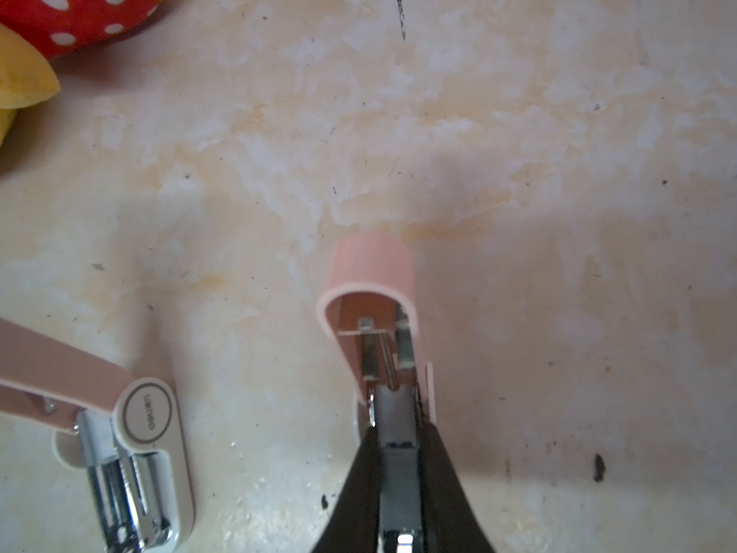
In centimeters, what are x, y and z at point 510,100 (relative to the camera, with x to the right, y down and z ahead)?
(6.1, -7.1, 12.7)

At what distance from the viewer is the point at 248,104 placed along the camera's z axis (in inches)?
5.96

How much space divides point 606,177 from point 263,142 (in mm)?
150

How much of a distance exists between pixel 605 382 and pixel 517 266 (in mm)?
52

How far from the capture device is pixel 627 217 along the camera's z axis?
113 mm

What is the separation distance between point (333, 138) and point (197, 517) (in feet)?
0.53

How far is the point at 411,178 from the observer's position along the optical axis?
132 millimetres

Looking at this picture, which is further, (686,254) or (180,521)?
(180,521)

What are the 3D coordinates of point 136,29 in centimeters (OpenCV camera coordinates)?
(-11.8, -11.8, 16.7)

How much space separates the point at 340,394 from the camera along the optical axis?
13.0 centimetres

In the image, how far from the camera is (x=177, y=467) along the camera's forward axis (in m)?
0.14

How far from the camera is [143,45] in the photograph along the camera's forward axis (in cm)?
16.6

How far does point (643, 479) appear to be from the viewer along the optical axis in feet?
0.34

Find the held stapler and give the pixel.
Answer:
[370, 278]

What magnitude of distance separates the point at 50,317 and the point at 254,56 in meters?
0.15

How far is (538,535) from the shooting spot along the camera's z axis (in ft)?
0.36

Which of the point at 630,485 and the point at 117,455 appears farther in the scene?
the point at 117,455

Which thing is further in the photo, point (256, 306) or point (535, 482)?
point (256, 306)
